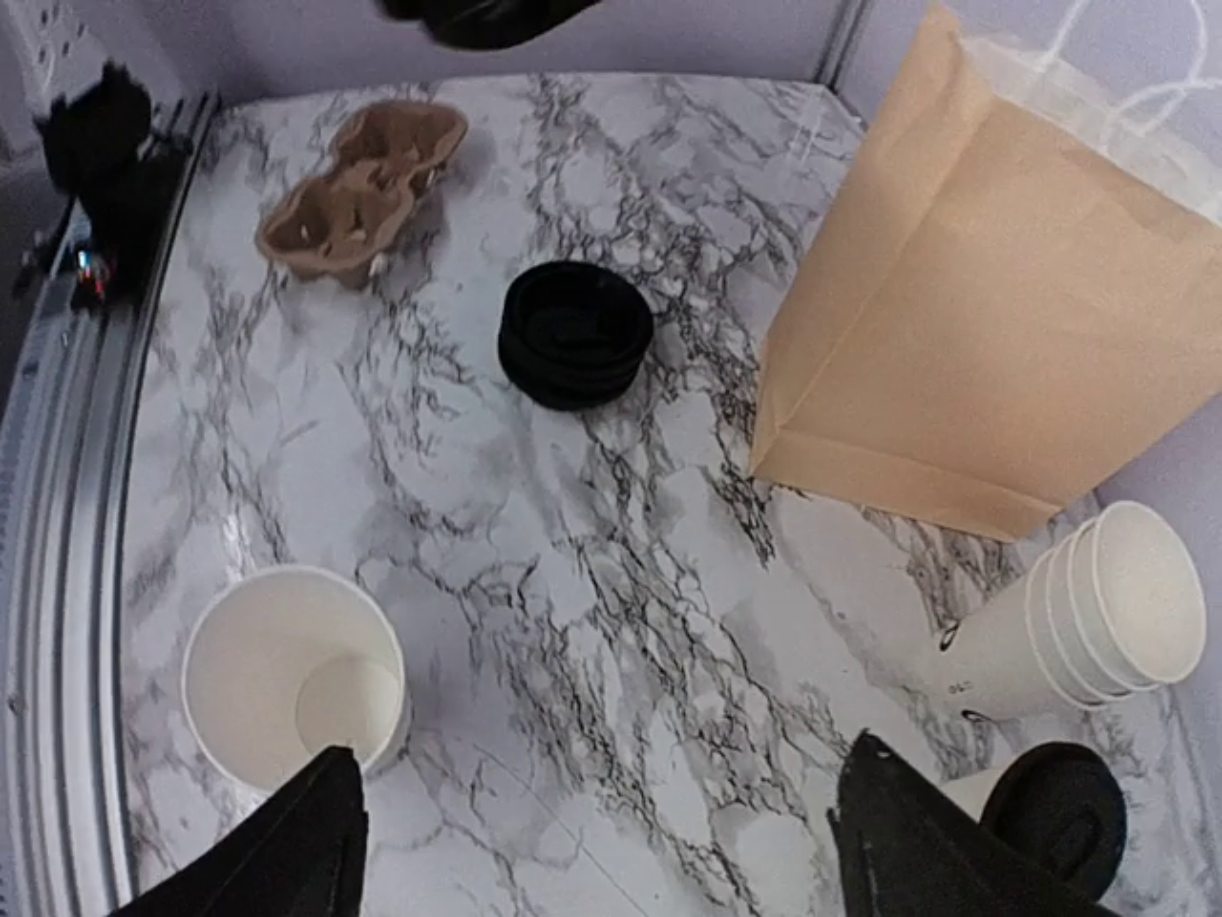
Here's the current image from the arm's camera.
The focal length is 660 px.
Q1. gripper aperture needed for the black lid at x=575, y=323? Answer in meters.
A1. 0.08 meters

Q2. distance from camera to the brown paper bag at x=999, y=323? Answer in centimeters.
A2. 25 centimeters

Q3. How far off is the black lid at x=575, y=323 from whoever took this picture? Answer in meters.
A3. 0.40 meters

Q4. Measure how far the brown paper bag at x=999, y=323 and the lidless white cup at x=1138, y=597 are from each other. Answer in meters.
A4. 0.15 meters

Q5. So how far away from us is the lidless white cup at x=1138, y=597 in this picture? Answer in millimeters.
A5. 229 millimeters

